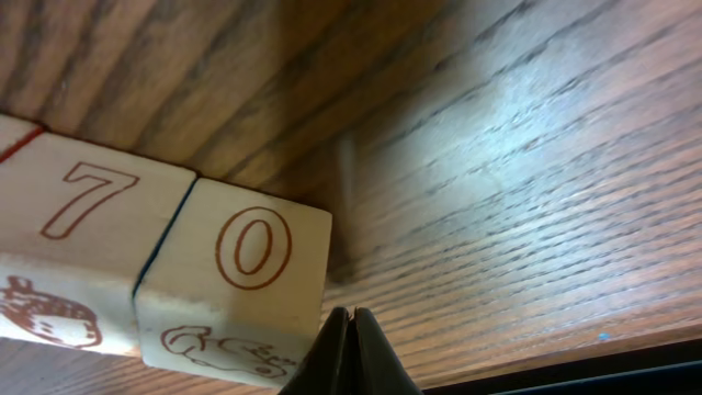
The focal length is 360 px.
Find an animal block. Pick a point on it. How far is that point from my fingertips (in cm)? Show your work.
Where the fingertips would meet: at (347, 326), depth: about 9.5 cm
Animal block: at (227, 300), depth: about 6.5 cm
Ahead = object depth - fingertip depth = 6.5 - 9.5 = -3.0 cm
Right of the fingertips: about -2.2 cm
Down from the fingertips: about -1.6 cm
Total distance = sqrt(ahead^2 + right^2 + down^2) = sqrt((-3.0)^2 + (-2.2)^2 + (-1.6)^2) = 4.0 cm
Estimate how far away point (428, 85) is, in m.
0.061
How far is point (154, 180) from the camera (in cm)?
7.4
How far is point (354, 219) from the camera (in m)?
0.084
